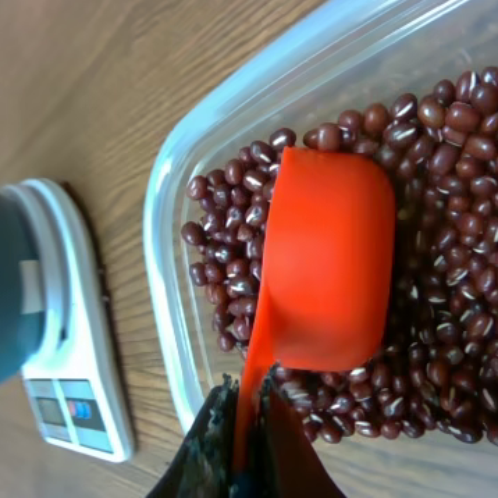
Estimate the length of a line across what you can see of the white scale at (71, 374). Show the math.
Physical size ≈ 21.5 cm
Opposite edges: (29, 179), (88, 454)
Size in the image = √((88 − 29)² + (454 − 179)²) = 281 px
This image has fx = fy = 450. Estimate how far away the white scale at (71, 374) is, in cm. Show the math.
Distance = focal length × physical size / size in the image = 450 × 21.5 / 281 = 34.4 cm
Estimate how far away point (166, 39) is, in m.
0.250
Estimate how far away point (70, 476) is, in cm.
41.6
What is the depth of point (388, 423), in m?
0.130
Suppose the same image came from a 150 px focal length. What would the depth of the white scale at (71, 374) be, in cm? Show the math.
Distance = focal length × physical size / size in the image = 150 × 21.5 / 281 = 11.5 cm
